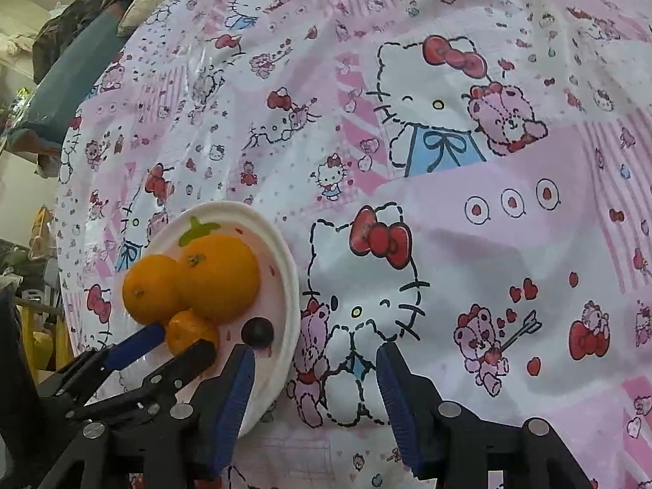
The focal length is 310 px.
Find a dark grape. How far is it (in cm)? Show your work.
Location: (257, 332)
Edges: (257, 317), (257, 349)
Size in pixels = 349 - 317 = 32 px
Real size: about 2.3 cm
Distance = focal length * real size / size in pixels = 310 * 2.3 / 32 = 22.3 cm
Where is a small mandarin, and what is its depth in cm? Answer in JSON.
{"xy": [191, 331], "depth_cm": 21.4}
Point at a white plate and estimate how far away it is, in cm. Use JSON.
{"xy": [285, 260], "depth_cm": 20.5}
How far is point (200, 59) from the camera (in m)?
0.331
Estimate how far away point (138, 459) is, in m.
0.060
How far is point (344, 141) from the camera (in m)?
0.218
